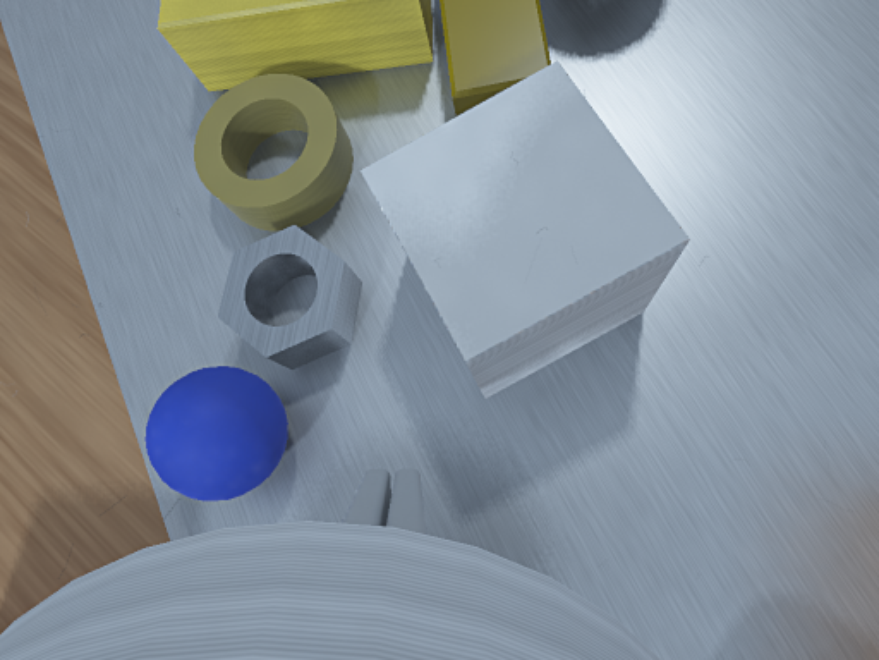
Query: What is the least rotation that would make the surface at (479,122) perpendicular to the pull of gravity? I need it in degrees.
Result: 0 deg.
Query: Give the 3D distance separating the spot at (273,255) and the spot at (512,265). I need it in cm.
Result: 8.8 centimetres.
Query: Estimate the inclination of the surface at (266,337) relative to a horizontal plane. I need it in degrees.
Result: 0 deg.
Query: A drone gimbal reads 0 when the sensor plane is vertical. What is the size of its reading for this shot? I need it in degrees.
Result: 73 deg.
